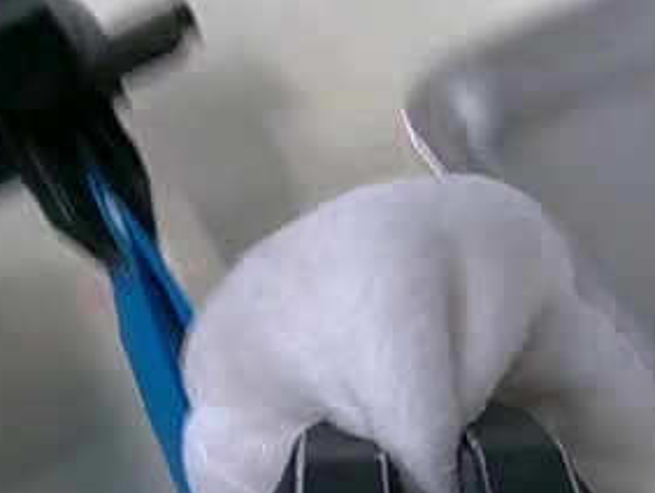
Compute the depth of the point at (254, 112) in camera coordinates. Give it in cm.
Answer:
~44.6 centimeters
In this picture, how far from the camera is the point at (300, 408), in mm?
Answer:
~91 millimeters
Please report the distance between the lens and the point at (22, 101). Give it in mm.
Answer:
~300 millimeters
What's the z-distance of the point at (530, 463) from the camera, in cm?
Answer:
~7.5 centimeters
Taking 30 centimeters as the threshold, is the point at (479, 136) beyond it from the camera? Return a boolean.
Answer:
true
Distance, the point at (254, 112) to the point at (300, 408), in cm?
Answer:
~36.4 centimeters
